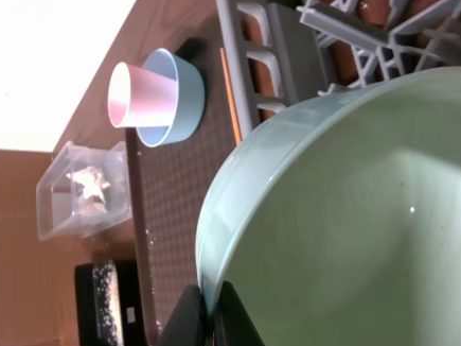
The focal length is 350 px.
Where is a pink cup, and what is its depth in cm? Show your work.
Location: (143, 91)
Edges: (140, 126), (145, 70)
Apparent size = √((145 − 140)² + (126 − 70)²) = 56 px
Physical size ≈ 6.5 cm
Distance from the camera = focal length × physical size ÷ apparent size = 350 × 6.5 ÷ 56 = 40.6 cm
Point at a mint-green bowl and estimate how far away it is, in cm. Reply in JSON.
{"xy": [371, 230], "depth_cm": 15.4}
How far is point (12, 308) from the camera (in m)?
0.99
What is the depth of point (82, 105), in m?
0.88
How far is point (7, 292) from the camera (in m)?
1.00
